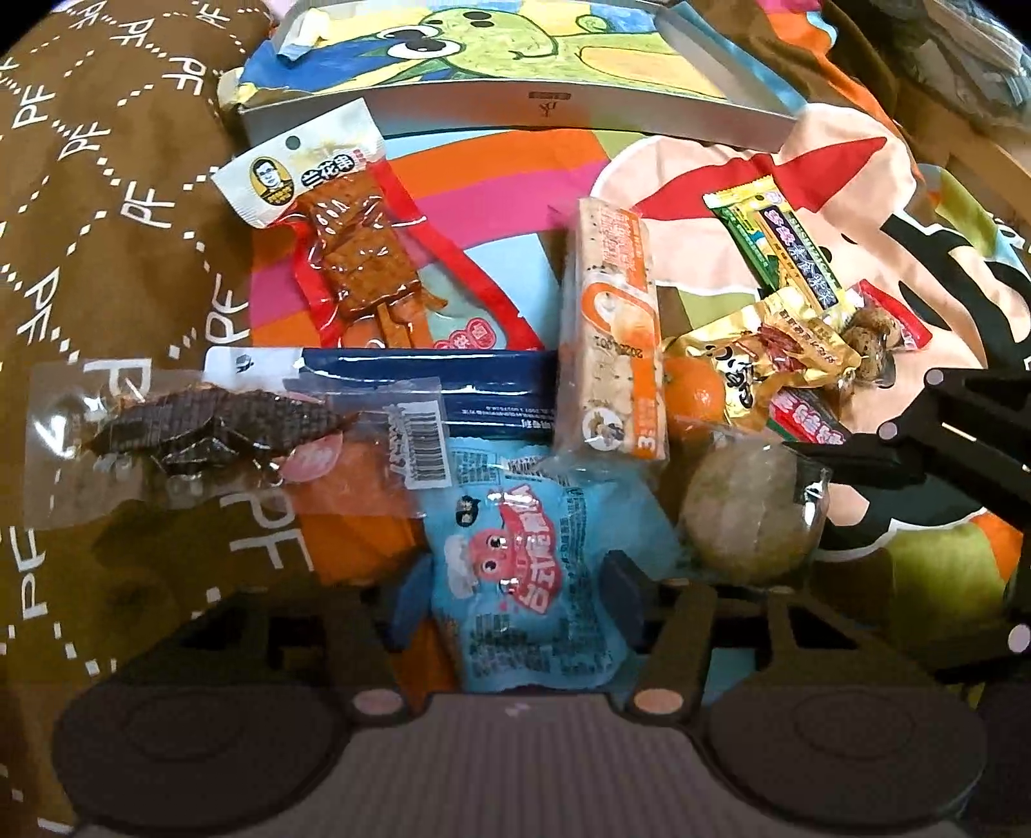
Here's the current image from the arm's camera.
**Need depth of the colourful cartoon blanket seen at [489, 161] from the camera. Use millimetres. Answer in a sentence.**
The colourful cartoon blanket seen at [489, 161] has a depth from the camera of 217 mm.

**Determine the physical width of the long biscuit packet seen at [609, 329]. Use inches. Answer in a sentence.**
The width across the long biscuit packet seen at [609, 329] works out to 1.5 in.

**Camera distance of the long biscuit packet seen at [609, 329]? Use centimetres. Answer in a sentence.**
Relative to the camera, the long biscuit packet seen at [609, 329] sits at a depth of 16.6 cm.

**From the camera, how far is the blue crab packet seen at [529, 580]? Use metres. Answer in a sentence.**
The depth of the blue crab packet seen at [529, 580] is 0.141 m.

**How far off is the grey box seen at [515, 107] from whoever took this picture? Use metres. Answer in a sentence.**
The distance from the camera to the grey box seen at [515, 107] is 0.210 m.

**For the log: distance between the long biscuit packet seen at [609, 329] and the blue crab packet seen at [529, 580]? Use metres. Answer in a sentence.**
The long biscuit packet seen at [609, 329] and the blue crab packet seen at [529, 580] are 0.091 m apart.

